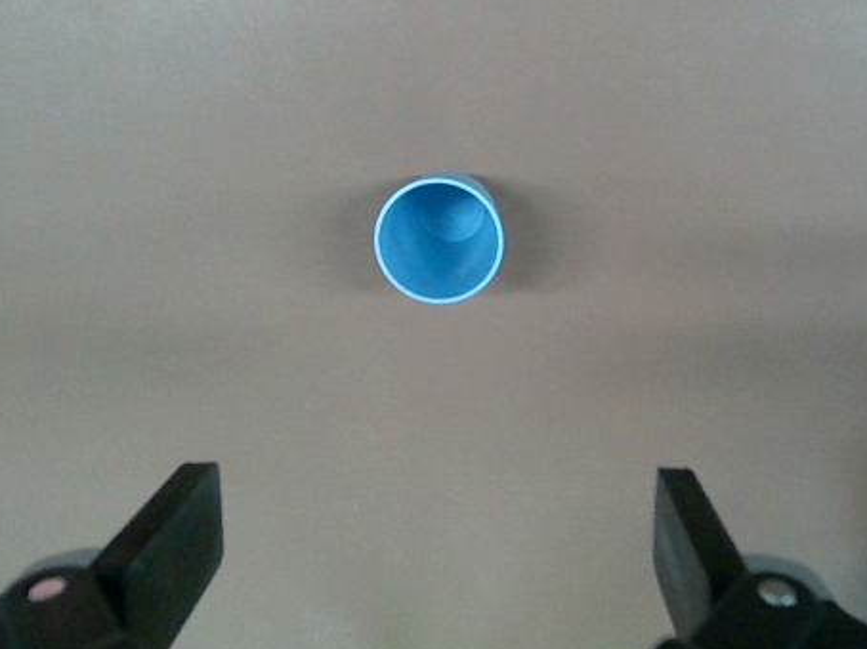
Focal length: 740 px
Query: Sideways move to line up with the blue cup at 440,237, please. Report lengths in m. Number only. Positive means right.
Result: -0.026
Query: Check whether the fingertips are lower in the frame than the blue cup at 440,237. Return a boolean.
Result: True
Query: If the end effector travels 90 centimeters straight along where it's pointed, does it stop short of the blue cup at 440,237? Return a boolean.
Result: False
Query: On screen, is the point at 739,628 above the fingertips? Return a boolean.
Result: False
